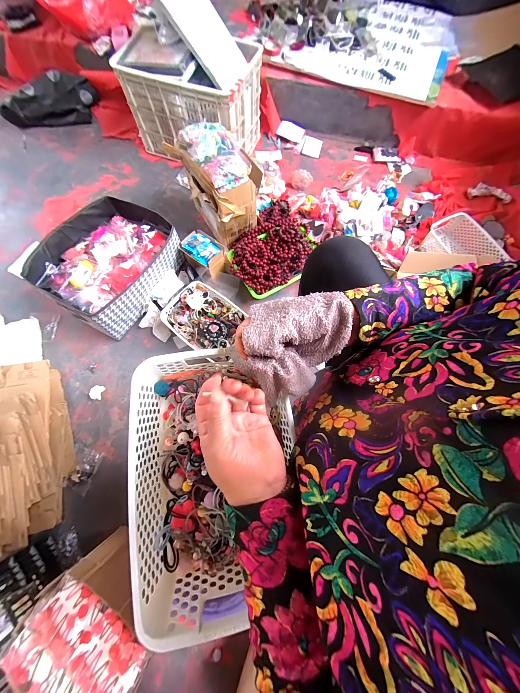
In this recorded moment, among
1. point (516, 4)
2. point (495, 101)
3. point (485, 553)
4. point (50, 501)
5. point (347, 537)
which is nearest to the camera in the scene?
point (485, 553)

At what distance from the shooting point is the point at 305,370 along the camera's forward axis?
285 millimetres

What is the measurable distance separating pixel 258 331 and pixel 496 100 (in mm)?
1674

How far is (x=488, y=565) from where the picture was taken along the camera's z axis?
0.113m

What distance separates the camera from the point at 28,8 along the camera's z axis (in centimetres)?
126.2

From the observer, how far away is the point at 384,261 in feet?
2.978

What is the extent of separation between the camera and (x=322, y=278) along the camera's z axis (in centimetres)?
46.0

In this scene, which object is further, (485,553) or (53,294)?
(53,294)

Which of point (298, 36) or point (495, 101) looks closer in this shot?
point (495, 101)

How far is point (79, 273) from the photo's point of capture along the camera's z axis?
0.774m

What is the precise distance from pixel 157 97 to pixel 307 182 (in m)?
0.698

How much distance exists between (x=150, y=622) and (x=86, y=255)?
37.66 inches

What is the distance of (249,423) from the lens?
0.264m

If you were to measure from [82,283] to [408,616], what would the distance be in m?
0.988

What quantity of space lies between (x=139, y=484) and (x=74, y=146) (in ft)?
5.664

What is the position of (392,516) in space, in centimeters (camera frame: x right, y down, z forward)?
(8.3, 10.7, 14.9)

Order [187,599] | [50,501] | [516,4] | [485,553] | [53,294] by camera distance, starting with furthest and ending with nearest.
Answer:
[516,4]
[53,294]
[50,501]
[187,599]
[485,553]

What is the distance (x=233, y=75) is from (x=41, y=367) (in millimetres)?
1390

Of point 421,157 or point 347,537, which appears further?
point 421,157

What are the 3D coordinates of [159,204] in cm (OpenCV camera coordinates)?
(-45.8, -64.6, 107.0)

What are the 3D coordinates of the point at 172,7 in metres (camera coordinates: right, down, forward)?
(-0.309, -1.206, 0.835)

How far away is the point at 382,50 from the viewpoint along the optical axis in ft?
3.752

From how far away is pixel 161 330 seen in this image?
853 millimetres
